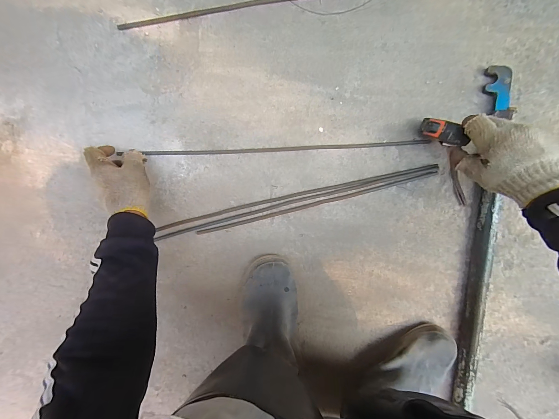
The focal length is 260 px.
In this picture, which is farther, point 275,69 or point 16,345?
point 16,345

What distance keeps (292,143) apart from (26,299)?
2.104 ft

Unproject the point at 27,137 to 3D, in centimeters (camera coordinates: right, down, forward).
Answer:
(-49.0, -14.0, 49.7)

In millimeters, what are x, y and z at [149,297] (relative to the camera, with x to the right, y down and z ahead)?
(-166, 112, 326)

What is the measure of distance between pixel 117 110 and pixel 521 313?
86.7 centimetres

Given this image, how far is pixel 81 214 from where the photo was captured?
0.508 metres

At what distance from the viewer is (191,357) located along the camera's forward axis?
0.526 meters

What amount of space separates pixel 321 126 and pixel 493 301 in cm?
47.4

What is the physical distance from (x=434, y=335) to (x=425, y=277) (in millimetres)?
102

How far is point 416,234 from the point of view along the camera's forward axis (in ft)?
1.578

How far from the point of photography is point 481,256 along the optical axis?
1.524ft

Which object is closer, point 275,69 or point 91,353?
point 91,353

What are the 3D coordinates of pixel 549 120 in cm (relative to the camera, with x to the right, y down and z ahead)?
(48.0, -15.9, 45.5)

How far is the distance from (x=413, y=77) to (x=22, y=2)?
727 mm

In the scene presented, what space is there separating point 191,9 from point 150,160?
27.9 cm

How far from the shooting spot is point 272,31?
1.475ft

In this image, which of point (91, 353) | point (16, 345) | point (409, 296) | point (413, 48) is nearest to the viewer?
point (91, 353)

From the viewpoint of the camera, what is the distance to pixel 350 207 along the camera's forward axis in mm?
478

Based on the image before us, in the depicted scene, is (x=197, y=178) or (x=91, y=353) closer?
(x=91, y=353)

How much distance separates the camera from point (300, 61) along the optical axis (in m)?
0.452

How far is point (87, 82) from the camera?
47.9 centimetres

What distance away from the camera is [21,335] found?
0.559m

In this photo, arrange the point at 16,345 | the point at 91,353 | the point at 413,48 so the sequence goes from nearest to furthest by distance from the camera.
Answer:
the point at 91,353 < the point at 413,48 < the point at 16,345
